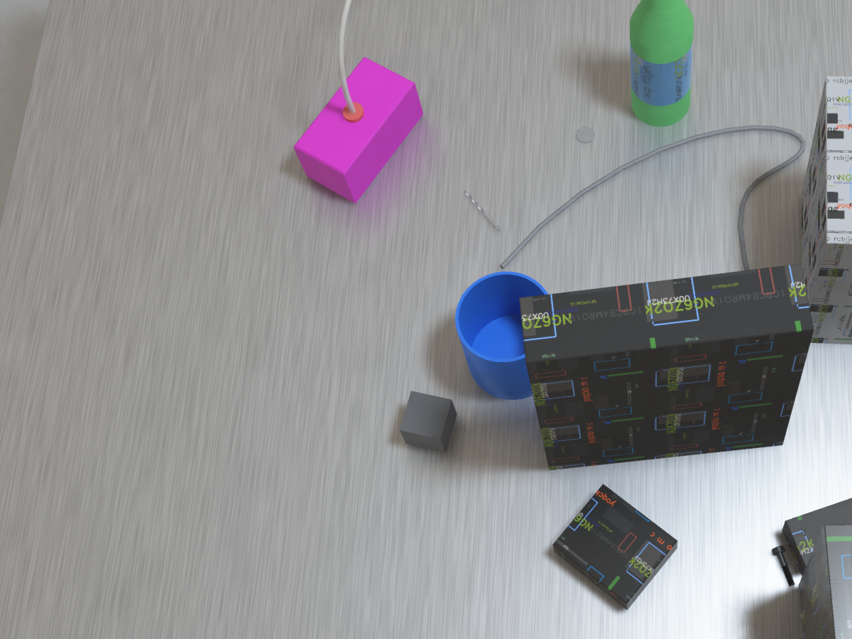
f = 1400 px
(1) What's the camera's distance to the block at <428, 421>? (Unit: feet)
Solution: 4.3 feet
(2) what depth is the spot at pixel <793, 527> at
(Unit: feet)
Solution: 4.0 feet
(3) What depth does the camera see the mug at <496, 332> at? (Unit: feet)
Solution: 4.5 feet
